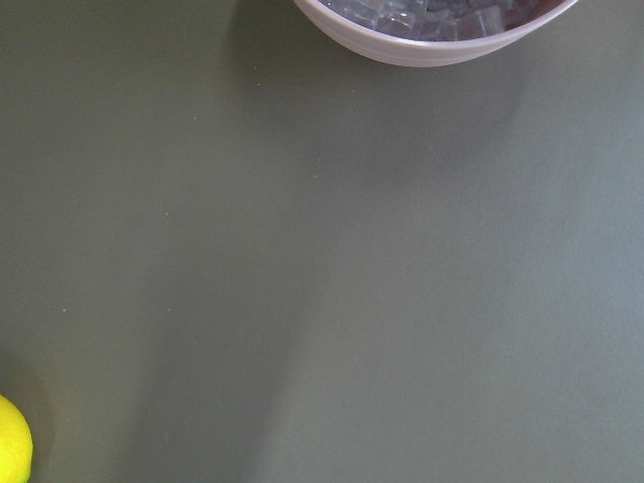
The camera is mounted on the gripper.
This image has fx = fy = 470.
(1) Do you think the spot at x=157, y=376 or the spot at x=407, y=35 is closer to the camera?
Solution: spot at x=407, y=35
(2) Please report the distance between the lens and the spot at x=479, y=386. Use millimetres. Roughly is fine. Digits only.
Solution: 304
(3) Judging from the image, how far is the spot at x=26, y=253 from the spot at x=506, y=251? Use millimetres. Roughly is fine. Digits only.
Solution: 320
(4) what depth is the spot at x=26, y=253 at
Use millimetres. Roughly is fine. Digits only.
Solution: 312
